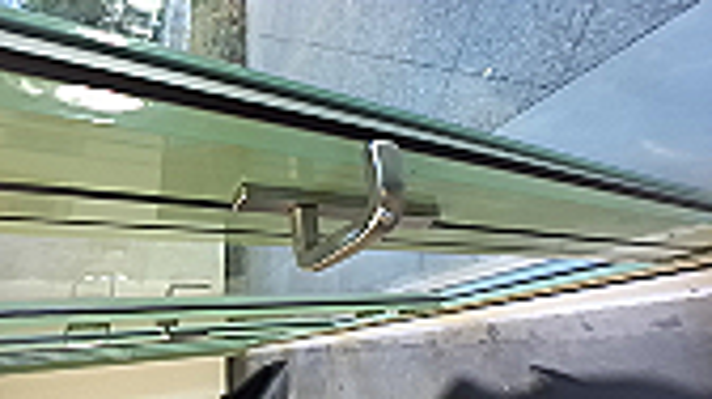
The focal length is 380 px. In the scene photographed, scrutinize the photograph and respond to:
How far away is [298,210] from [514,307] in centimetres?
123.2

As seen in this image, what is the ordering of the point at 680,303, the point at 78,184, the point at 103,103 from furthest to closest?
the point at 680,303
the point at 78,184
the point at 103,103

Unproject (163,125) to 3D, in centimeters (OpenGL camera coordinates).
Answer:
(-11.8, 4.6, -23.6)

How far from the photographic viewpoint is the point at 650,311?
988mm

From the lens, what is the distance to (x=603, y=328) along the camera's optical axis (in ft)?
3.559

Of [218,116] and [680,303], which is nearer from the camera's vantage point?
[218,116]

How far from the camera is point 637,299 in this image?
39.91 inches

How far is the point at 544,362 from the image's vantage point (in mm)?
1222

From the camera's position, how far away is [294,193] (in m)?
0.320

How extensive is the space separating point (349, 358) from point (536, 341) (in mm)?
1296

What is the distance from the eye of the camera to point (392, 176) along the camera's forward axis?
22.7 cm

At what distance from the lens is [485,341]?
143.5 centimetres

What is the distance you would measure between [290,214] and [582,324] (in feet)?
3.767

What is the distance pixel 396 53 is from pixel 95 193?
140.6cm

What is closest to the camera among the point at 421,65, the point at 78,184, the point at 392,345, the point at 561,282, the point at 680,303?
the point at 78,184

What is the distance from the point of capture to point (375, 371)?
2.048 m

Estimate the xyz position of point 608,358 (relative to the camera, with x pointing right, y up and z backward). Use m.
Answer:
(0.711, -0.448, -1.074)

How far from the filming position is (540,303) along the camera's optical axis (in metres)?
1.252

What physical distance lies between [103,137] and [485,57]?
116.5 cm

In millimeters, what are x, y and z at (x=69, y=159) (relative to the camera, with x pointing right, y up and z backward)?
(-187, 26, -250)

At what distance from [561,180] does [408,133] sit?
230 millimetres

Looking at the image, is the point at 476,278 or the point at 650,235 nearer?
the point at 650,235
